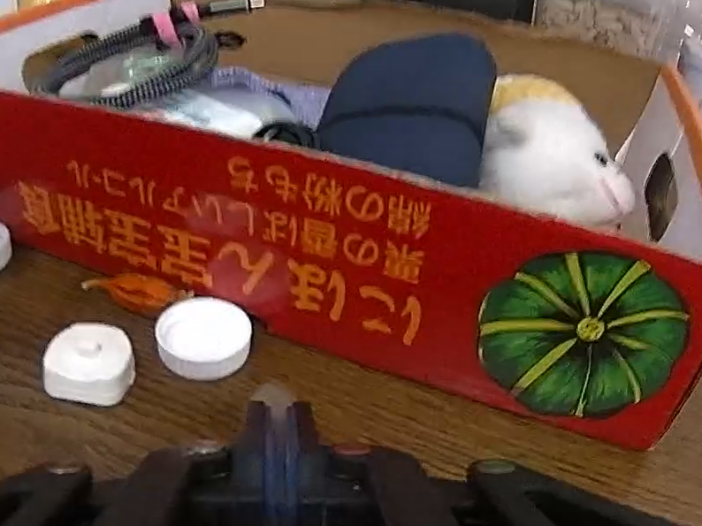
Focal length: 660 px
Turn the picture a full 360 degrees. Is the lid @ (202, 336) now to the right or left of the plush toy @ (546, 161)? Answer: left
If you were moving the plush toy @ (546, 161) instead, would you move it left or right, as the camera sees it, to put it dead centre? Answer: left
